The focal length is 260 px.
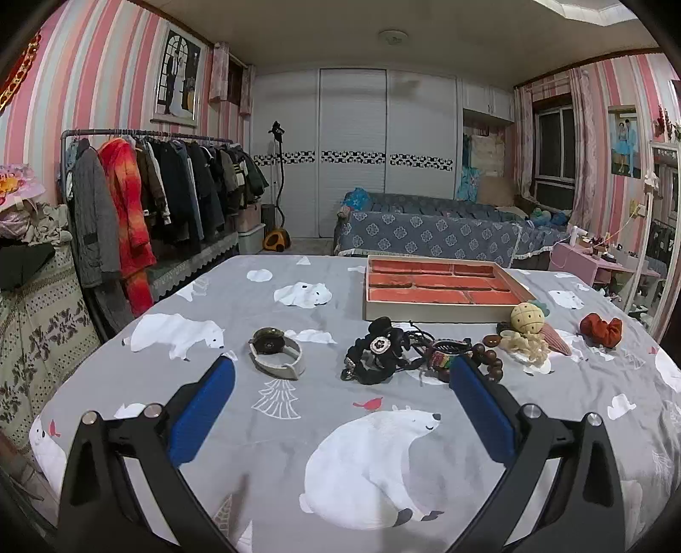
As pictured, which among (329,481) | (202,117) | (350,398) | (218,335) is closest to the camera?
(329,481)

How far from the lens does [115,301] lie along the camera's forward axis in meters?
0.899

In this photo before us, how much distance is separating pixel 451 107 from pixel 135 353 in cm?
401.7

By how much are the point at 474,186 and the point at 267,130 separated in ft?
10.015

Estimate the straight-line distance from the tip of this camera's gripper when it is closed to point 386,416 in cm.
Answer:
15.1

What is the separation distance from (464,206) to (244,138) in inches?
125.26

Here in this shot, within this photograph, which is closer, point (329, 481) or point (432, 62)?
point (329, 481)

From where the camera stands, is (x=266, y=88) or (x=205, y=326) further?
(x=266, y=88)

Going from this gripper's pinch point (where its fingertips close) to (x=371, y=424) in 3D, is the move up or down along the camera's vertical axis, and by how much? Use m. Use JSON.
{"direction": "down", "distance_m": 0.105}

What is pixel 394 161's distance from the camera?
3259 mm

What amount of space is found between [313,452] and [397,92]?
12.682 feet

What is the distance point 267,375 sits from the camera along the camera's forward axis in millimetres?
288

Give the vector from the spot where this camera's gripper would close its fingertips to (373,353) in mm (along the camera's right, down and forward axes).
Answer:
(39, 52, 168)

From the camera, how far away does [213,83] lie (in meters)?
1.974

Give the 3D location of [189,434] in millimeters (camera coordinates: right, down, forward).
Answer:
(-48, 49, 62)

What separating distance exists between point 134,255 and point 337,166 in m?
2.920

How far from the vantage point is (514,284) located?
1.561 feet

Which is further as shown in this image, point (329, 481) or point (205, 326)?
point (205, 326)

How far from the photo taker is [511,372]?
273 mm

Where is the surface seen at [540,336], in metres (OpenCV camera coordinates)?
(0.305, 0.088, 0.309)

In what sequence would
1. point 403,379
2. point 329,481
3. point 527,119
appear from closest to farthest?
point 329,481
point 403,379
point 527,119

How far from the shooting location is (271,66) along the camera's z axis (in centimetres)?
274.1

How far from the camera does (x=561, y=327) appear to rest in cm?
34.8

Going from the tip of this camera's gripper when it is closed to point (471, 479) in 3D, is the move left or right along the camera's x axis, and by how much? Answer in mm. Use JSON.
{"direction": "right", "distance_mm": 111}

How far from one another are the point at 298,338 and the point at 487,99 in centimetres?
416.7

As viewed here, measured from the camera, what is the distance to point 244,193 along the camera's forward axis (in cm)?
228.7

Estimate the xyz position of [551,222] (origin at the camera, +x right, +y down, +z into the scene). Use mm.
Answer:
(2325, -631, 2152)
